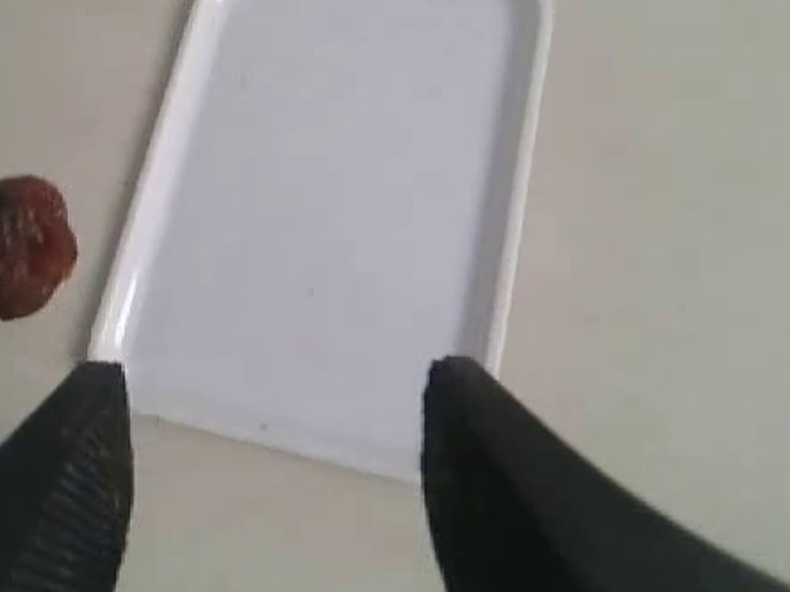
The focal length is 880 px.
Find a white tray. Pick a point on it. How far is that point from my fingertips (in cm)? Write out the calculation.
Where the fingertips would meet: pixel (279, 426), depth ≈ 12.0 cm
White tray: pixel (320, 236), depth ≈ 43.5 cm
Forward = object depth − fingertip depth = 43.5 − 12.0 = 31.5 cm
Right of the fingertips ≈ 2.4 cm
Down from the fingertips ≈ -0.5 cm
Distance = √(forward² + right² + down²) = √(31.5² + 2.4² + (-0.5)²) = 31.6 cm
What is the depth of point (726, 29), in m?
0.42
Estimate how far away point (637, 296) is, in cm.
38.3
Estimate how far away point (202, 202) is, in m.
0.46
